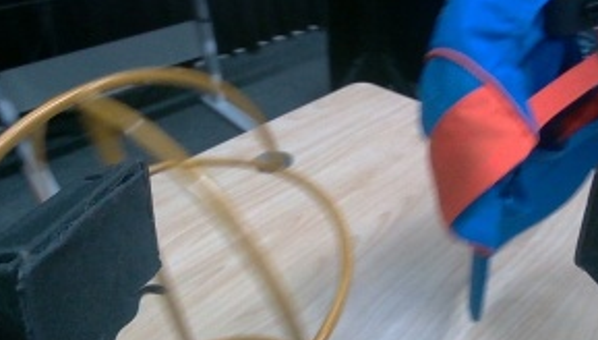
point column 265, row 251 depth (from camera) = 44.1 cm
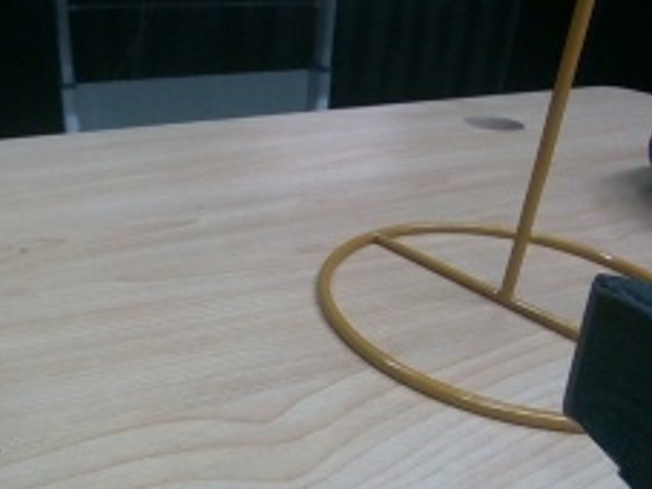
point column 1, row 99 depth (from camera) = 151.4 cm
